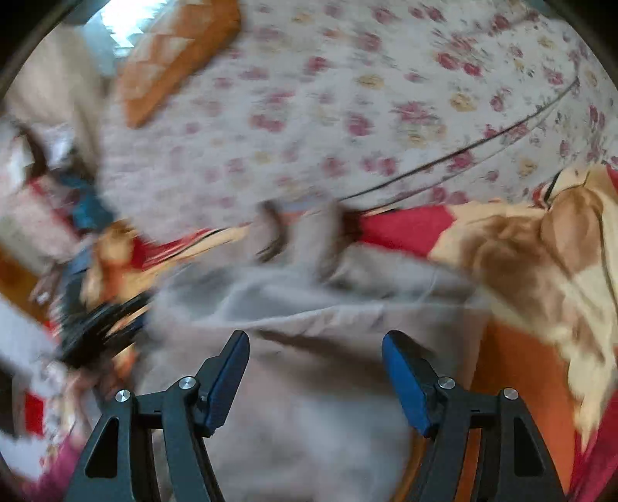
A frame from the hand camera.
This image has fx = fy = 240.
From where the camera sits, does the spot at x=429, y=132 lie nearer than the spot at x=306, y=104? yes
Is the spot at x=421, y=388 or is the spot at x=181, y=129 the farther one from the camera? spot at x=181, y=129
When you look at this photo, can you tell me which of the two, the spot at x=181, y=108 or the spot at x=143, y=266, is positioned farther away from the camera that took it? spot at x=143, y=266
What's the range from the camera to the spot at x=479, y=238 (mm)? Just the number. 188
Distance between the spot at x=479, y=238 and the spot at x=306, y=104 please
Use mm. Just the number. 248
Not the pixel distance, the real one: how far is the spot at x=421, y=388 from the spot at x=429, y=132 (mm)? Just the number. 237
